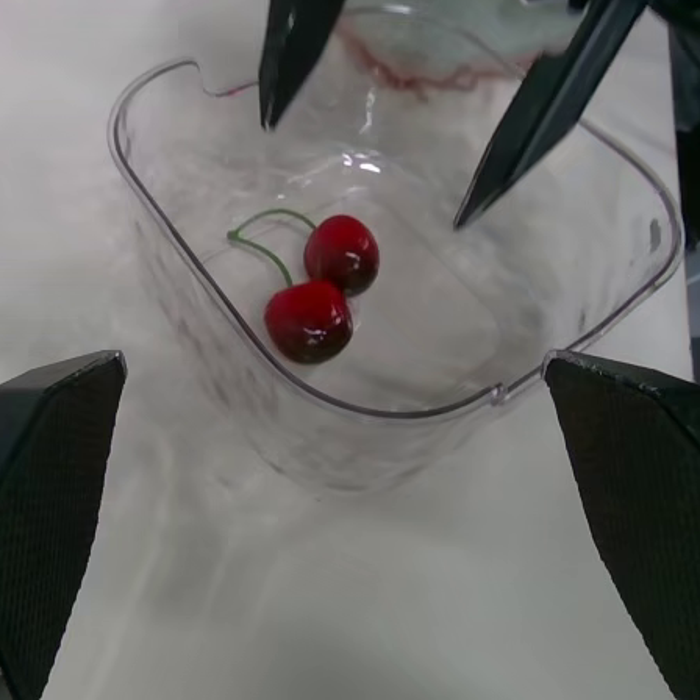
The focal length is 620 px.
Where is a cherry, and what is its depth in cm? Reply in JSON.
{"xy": [342, 250], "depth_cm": 23.7}
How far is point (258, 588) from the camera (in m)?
0.186
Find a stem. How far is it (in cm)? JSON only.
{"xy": [235, 238], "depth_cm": 26.3}
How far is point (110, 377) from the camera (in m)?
0.095
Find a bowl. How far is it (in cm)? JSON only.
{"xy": [380, 141], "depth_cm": 30.5}
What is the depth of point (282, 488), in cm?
20.4
